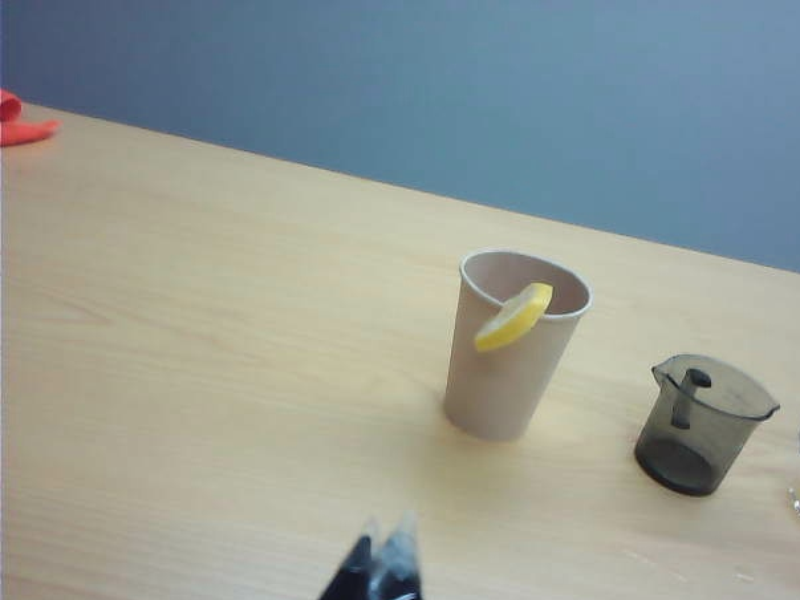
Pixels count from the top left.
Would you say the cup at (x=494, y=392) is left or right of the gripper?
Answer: right
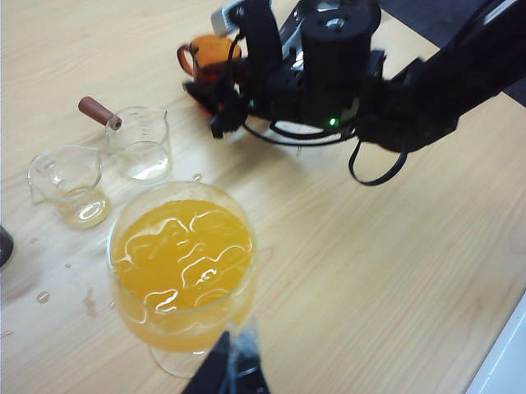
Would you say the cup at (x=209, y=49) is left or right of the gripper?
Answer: left
